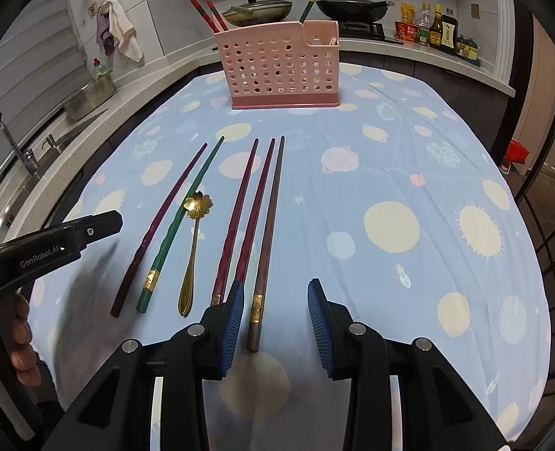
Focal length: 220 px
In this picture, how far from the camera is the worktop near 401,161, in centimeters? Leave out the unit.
22.2
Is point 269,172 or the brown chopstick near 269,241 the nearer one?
brown chopstick near 269,241
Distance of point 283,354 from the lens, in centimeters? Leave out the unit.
12.8
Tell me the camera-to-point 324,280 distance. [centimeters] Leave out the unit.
15.6
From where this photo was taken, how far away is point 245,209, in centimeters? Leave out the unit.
20.6
